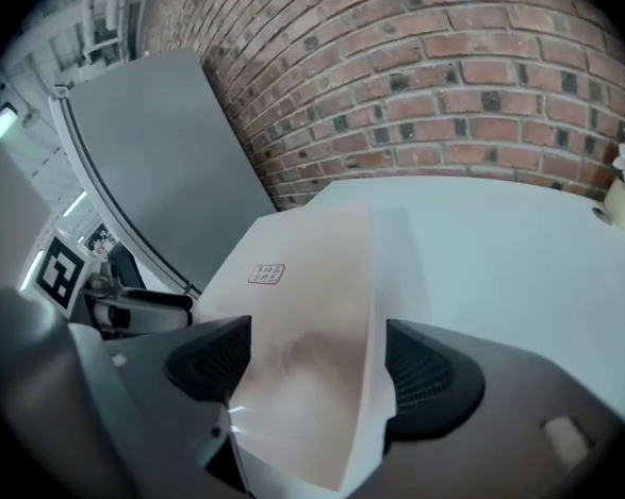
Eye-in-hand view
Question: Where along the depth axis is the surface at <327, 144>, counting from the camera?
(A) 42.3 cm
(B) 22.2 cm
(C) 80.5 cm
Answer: (A)

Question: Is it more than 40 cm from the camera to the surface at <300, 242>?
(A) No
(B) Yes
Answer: (A)

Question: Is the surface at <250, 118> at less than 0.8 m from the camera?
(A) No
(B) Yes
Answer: (B)

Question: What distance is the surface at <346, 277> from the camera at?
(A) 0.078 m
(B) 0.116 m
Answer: (B)

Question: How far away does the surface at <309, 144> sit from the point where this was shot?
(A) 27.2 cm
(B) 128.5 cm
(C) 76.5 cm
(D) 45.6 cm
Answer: (D)

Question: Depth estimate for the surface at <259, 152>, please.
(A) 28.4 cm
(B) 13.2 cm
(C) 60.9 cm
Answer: (C)

